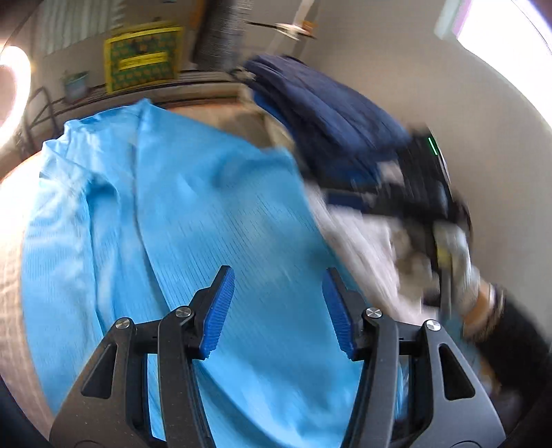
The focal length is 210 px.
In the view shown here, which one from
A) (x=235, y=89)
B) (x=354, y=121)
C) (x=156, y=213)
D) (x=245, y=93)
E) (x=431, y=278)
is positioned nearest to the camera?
(x=431, y=278)

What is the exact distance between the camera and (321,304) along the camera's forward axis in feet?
0.765

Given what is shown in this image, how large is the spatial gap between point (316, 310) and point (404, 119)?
113.6 cm

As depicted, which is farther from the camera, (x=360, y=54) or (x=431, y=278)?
(x=360, y=54)

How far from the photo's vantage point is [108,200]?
21.7 cm

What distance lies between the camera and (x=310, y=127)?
309mm

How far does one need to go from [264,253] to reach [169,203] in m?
0.151

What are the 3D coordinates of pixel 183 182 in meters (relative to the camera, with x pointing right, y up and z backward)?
(-0.141, 0.058, -0.299)

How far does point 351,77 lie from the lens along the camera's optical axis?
1.060 meters

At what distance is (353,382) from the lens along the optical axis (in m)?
0.183

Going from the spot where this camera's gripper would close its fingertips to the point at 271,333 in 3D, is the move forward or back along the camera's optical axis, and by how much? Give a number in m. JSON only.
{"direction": "forward", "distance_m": 0.084}

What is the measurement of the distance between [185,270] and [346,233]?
0.242 metres

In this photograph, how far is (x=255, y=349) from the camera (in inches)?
7.83

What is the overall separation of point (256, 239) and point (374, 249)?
0.190m

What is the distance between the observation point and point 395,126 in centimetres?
34.3

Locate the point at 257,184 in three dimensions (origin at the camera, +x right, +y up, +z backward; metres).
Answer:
(-0.027, 0.052, -0.309)

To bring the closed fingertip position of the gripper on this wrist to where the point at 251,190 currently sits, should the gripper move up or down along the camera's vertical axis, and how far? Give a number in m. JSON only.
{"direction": "up", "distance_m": 0.077}

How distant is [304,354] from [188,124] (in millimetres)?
435

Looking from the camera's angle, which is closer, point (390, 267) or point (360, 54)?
point (390, 267)

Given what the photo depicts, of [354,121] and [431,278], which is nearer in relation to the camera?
[431,278]

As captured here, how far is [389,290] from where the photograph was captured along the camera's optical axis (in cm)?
27.3

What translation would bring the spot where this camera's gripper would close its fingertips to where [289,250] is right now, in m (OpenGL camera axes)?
(0.017, -0.003, -0.134)

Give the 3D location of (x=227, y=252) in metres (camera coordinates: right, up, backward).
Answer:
(-0.061, -0.040, -0.258)

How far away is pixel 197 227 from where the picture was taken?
0.266 meters

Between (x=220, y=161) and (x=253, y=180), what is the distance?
0.230ft

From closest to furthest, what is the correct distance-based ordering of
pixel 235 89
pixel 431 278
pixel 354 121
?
pixel 431 278
pixel 354 121
pixel 235 89

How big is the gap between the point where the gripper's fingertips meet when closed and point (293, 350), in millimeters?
138
